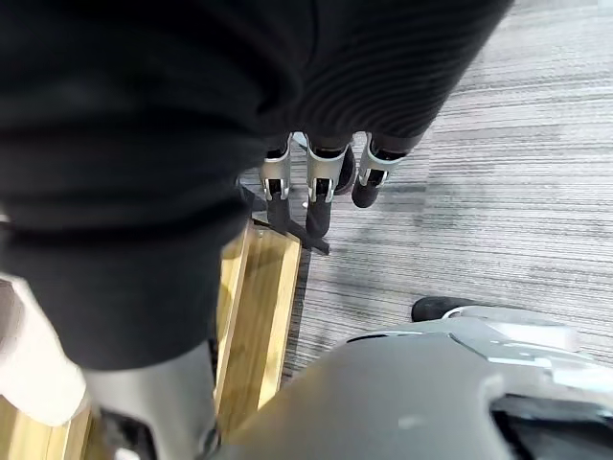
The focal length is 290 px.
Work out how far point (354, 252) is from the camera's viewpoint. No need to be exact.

57 centimetres

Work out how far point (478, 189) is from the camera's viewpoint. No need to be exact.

50 centimetres

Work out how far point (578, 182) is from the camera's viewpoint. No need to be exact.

44 centimetres

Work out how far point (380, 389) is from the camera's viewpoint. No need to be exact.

9 centimetres

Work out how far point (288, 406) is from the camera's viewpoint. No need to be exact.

10 centimetres

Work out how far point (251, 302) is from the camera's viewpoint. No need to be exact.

52 centimetres

